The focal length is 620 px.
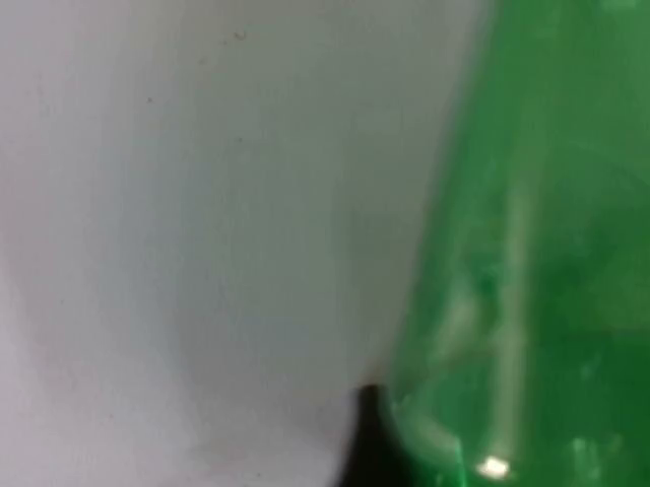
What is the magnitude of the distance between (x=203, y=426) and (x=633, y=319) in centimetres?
8.3

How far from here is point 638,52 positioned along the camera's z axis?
99 millimetres

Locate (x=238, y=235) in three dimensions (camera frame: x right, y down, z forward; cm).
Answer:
(-1.6, -0.5, 11.5)

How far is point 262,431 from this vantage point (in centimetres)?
12.6

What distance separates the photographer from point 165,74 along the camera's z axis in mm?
107

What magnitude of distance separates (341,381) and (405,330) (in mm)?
19

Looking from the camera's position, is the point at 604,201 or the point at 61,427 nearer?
the point at 604,201

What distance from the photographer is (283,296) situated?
11.8 cm

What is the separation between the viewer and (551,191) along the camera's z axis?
0.337ft

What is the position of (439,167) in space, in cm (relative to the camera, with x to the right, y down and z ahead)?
(2.0, -1.6, 10.6)

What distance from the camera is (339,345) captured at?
0.397 feet

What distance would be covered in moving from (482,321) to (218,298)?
0.05 m

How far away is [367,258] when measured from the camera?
0.12 m

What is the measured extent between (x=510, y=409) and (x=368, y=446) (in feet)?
0.11

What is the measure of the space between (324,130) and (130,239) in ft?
0.14

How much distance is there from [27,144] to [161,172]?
0.02m

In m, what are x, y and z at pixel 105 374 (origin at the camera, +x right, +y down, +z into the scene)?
(-0.043, 0.022, 0.122)

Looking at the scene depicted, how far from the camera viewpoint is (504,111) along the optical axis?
0.334 ft

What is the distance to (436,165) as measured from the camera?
0.11 metres

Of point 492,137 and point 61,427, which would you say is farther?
point 61,427

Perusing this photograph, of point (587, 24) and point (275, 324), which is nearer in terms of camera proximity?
point (587, 24)
